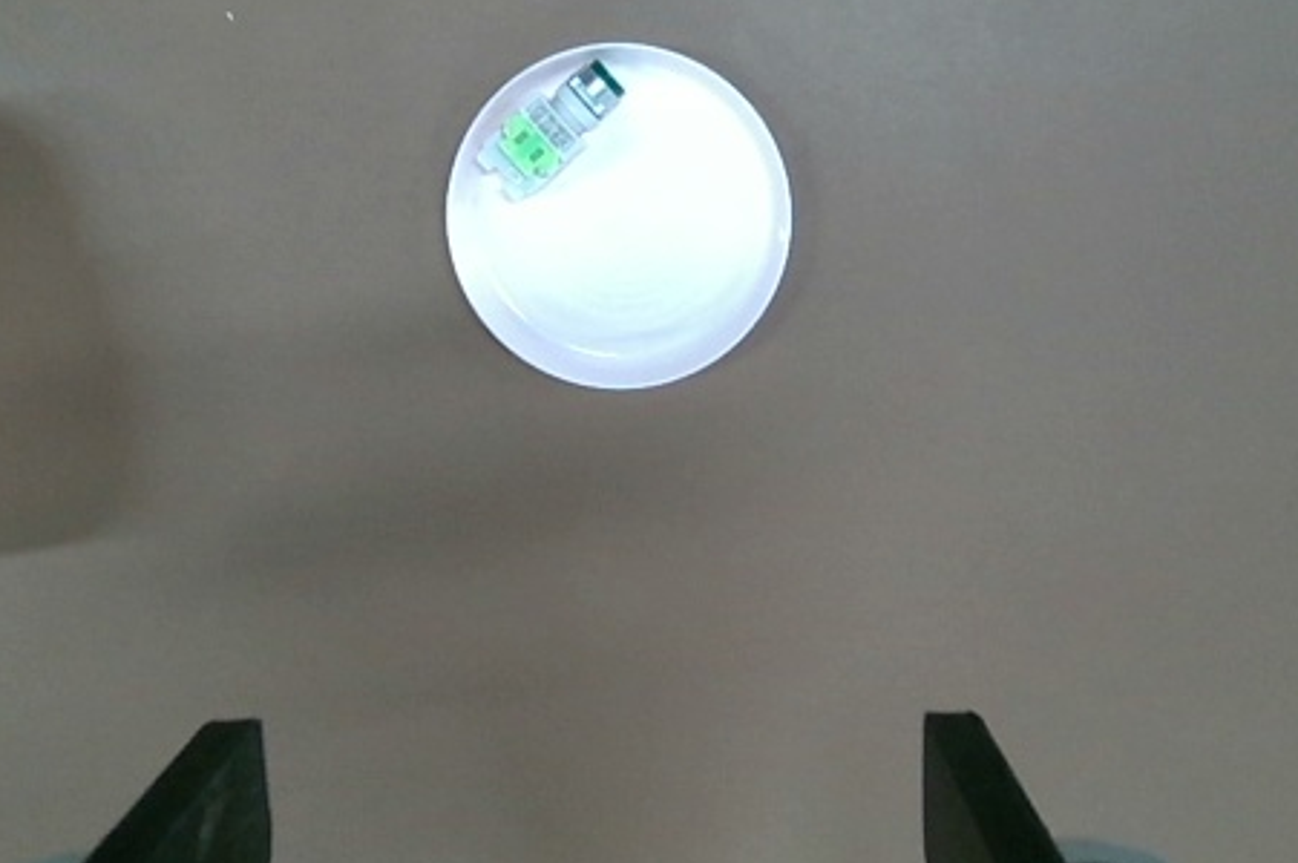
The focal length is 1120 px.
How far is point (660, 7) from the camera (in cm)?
59.4
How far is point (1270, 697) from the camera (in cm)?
64.8
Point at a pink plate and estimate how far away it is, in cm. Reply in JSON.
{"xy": [663, 254], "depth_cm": 61.2}
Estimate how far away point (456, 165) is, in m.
0.593
